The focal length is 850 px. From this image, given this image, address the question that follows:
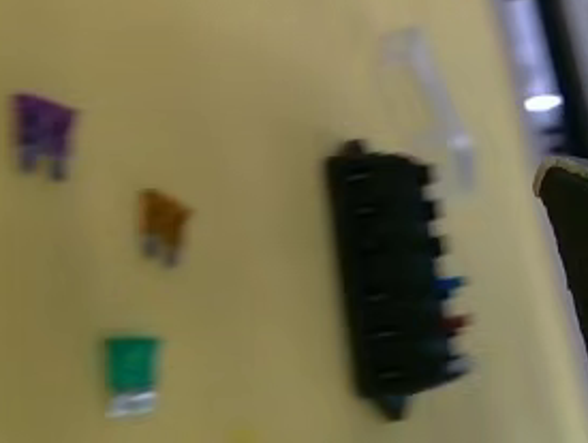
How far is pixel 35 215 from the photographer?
180 mm

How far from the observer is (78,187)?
19.5 centimetres

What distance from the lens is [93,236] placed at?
7.75 inches

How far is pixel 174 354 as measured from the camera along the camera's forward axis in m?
0.218

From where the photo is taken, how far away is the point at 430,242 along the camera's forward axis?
1.126 feet

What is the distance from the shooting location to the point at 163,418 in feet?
0.684

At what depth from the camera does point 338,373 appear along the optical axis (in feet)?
1.026

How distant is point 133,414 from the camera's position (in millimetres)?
197

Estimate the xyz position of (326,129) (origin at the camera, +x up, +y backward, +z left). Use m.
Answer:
(0.039, -0.353, -0.012)
